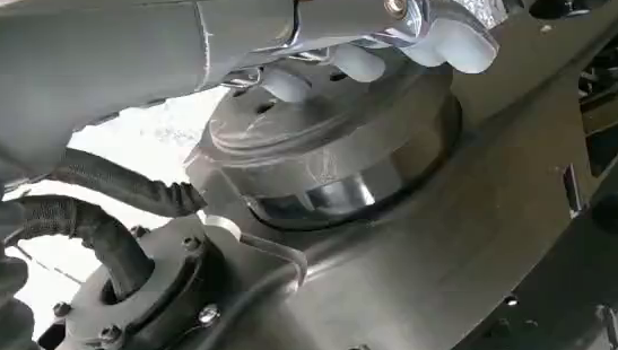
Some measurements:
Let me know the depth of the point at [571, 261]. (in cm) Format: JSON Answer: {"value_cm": 34.4}
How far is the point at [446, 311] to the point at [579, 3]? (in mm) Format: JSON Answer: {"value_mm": 218}
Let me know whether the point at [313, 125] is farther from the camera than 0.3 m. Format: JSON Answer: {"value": false}
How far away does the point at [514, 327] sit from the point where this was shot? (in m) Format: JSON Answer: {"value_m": 0.319}
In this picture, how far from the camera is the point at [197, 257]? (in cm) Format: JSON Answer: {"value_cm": 21.5}
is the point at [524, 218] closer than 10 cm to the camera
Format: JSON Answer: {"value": false}
